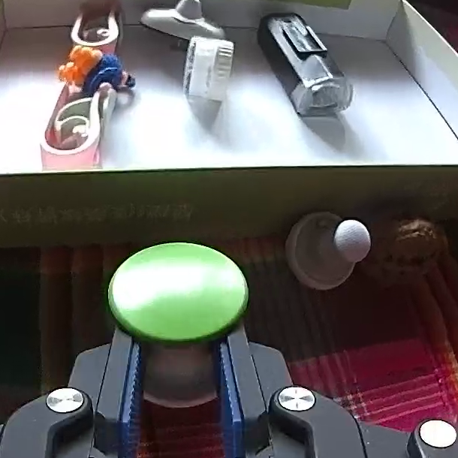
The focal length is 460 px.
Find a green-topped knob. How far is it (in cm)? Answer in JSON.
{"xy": [170, 293], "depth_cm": 10.3}
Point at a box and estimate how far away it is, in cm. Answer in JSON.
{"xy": [425, 140], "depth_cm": 20.9}
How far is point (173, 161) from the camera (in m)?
0.180
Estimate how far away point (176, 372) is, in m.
0.098
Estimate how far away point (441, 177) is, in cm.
14.9
